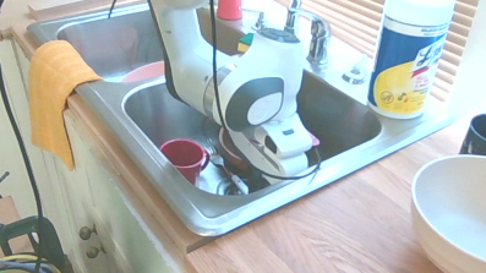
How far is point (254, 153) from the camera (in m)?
0.849
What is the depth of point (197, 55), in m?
0.712
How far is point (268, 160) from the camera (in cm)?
80.8
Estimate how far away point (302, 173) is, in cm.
77.5
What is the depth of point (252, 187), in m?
0.902
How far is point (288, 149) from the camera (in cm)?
74.6
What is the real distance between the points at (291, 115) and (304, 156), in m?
0.067
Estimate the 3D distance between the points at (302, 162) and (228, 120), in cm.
16.5
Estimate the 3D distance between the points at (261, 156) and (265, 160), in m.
0.012
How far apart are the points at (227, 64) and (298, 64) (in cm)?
11.0
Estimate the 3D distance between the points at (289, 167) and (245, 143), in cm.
13.3
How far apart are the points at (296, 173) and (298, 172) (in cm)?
0.3
